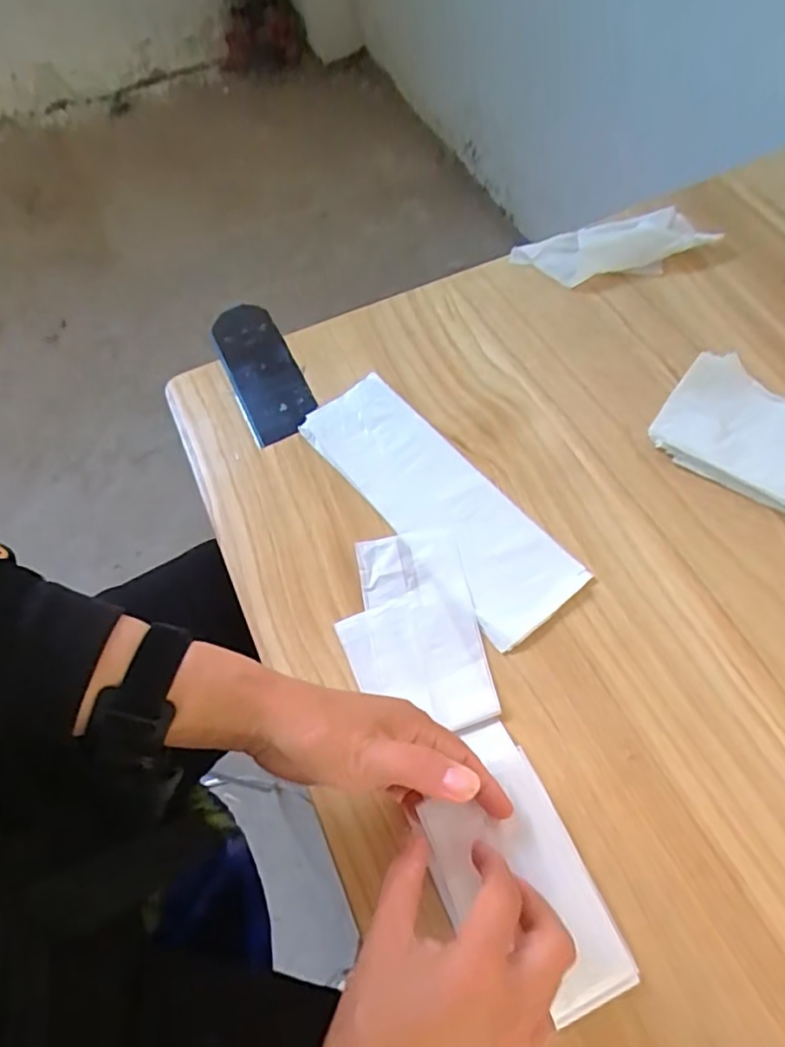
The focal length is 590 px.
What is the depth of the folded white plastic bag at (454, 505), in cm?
46.8
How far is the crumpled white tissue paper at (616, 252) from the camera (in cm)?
58.0
